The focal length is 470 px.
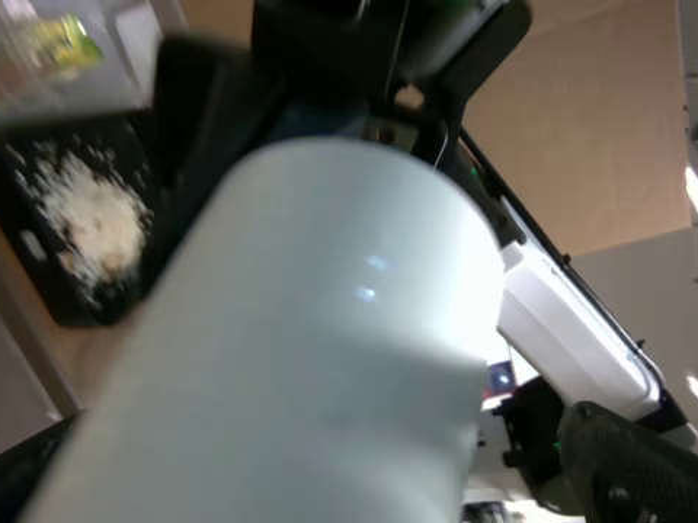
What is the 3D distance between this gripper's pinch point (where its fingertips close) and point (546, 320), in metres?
0.226

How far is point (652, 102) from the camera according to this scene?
79.4 centimetres

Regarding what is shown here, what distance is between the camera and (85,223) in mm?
467

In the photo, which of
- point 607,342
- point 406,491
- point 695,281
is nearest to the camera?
point 406,491

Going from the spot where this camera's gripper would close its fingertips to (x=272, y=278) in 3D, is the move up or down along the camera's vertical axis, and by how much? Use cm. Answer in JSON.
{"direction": "up", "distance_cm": 3.1}

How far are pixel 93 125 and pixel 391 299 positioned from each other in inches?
21.74

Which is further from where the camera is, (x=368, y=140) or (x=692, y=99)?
(x=692, y=99)

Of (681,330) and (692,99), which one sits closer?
(692,99)

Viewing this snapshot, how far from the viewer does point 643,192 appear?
843mm

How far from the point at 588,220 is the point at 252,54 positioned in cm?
84.9

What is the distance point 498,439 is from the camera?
376mm

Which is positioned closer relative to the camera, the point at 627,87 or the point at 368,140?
the point at 368,140

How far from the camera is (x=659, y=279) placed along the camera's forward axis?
9.105 ft

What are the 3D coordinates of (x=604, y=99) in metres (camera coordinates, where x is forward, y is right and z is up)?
(0.796, 0.424, 0.270)

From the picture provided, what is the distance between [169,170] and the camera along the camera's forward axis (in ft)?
0.549

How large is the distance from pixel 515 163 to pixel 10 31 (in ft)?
2.408

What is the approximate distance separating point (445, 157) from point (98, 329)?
1.267 feet

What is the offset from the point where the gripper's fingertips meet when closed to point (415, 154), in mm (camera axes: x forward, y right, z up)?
(70, 27, 71)

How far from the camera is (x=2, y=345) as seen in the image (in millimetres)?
353

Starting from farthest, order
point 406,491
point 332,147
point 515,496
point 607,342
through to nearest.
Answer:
point 515,496
point 607,342
point 332,147
point 406,491

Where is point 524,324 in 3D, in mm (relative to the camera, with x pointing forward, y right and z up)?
(288, 105, -38)

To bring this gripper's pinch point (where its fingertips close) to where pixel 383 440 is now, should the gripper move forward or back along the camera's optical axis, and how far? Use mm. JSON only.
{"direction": "back", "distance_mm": 27}

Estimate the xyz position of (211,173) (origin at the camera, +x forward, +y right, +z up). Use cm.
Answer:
(10.8, -3.2, 2.0)

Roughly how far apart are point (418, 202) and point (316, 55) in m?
0.085

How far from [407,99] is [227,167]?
132 mm

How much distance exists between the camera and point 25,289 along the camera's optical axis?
384 millimetres

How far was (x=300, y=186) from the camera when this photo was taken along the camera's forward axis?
87 millimetres
